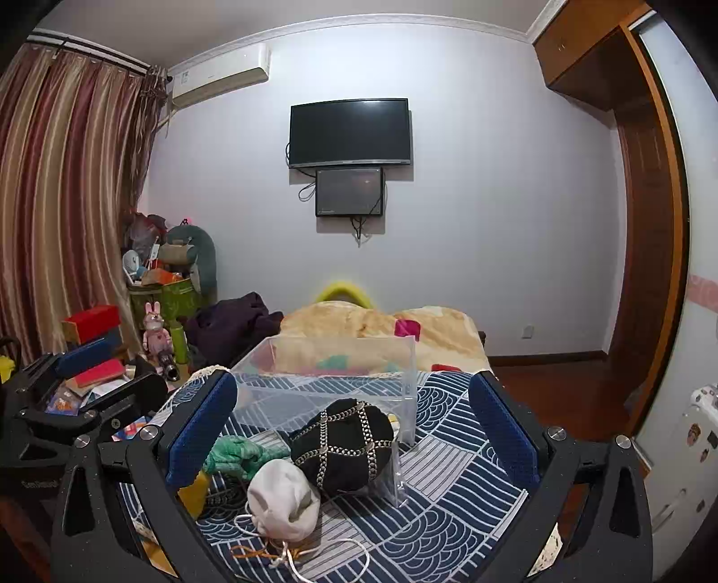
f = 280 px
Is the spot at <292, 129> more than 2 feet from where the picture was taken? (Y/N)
Y

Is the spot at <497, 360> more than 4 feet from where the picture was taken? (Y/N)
Y

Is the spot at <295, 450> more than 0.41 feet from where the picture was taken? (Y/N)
Y

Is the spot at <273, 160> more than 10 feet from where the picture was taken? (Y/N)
N

